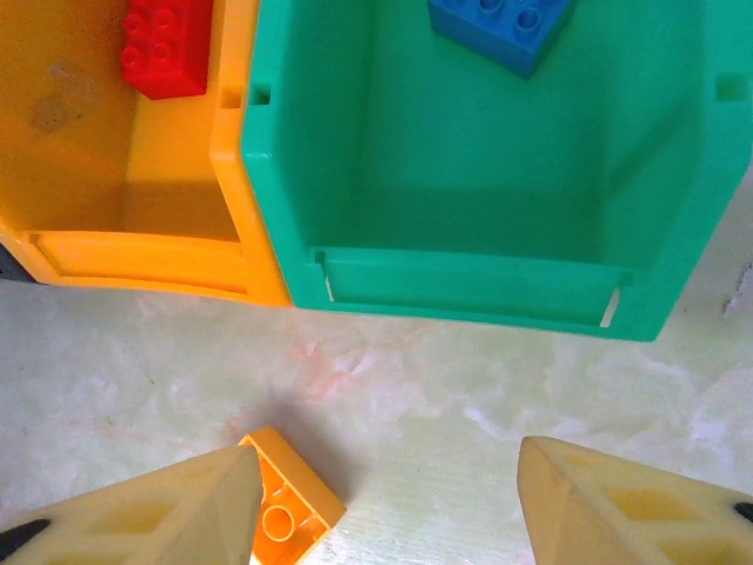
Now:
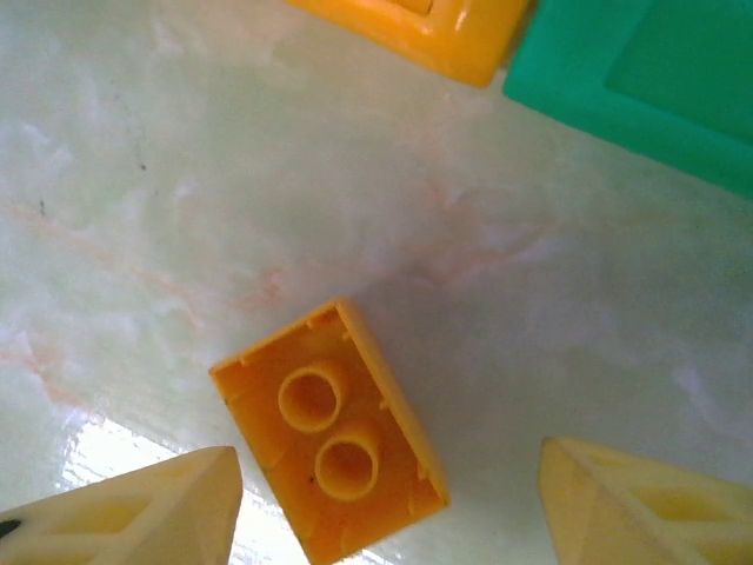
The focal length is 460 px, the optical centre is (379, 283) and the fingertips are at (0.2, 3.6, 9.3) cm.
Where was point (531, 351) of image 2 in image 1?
[379, 424]
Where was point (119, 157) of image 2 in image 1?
[139, 380]
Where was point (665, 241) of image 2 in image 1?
[434, 336]
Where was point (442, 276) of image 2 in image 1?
[319, 394]
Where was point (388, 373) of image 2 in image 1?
[296, 462]
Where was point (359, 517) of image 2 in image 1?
[289, 549]
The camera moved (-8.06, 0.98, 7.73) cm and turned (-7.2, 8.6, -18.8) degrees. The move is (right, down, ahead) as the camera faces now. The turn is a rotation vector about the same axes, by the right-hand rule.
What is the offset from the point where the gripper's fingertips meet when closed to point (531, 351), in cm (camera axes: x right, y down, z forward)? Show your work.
Same point in image 1: (379, 424)
Lens distortion: small
Corrected for the turn = (379, 424) rotated by (7.2, -8.6, 18.8) degrees = (276, 347)
Shift in x = 276 - 531 = -255 px
Pixels from centre = 276 - 379 = -103 px
Depth = (focal length · move right - pixels from centre · move ahead) / shift = (460 · (-8.06) - (-103) · 7.73) / (-255) = (-3707.6 - (-796.19)) / (-255) = -2911.41 / (-255) = 11.4 cm
Right of the camera = (x - centre x) · depth / focal length = (531 - 379) · 11.4 / 460 = 3.8 cm
Down from the camera = (y - centre y) · depth / focal length = (351 - 283) · 11.4 / 460 = 1.7 cm
From the fingertips = (right, down, depth) - fingertips = (3.8, 1.7, 11.4) - (0.2, 3.6, 9.3) = (3.6, -1.9, 2.1) cm
Is that point where the fingertips would close? no
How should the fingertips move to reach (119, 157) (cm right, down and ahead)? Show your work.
Same point in image 1: (139, 380)
Lens distortion: small
Corrected for the turn = (139, 380) rotated by (7.2, -8.6, 18.8) degrees = (35, 227)
Shift in x = 35 - 119 = -84 px
Pixels from centre = 35 - 379 = -344 px
Depth = (focal length · move right - pixels from centre · move ahead) / shift = (460 · (-8.06) - (-344) · 7.73) / (-84) = (-3707.6 - (-2659.12)) / (-84) = -1048.48 / (-84) = 12.5 cm
Right of the camera ≈ -7.2 cm
Down from the camera ≈ -3.5 cm
From the fingertips = (right, down, depth) - fingertips = (-7.2, -3.5, 12.5) - (0.2, 3.6, 9.3) = (-7.4, -7.1, 3.2) cm
Is that point where the fingertips would close? no
